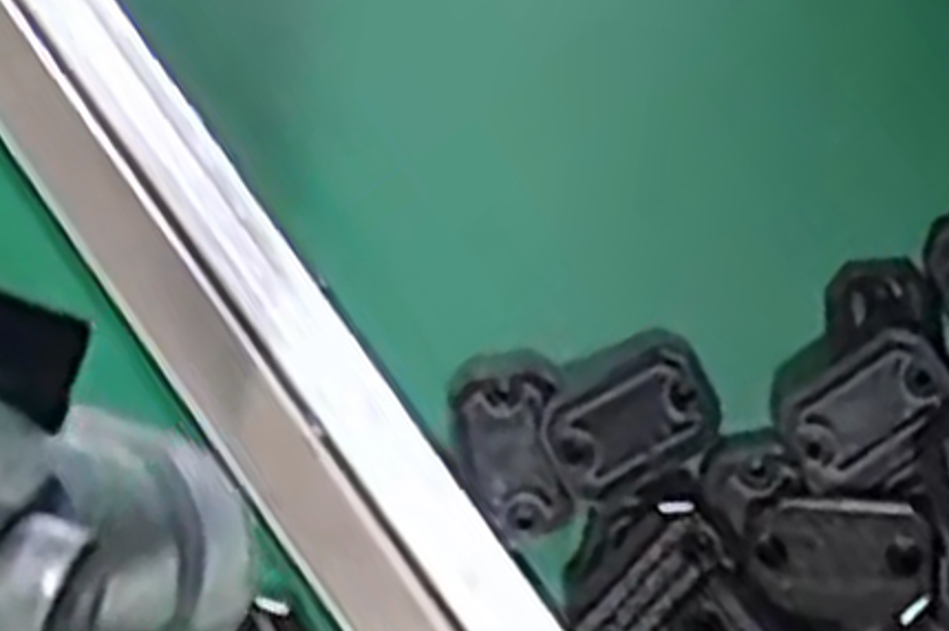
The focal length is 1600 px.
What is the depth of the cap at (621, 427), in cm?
37.3
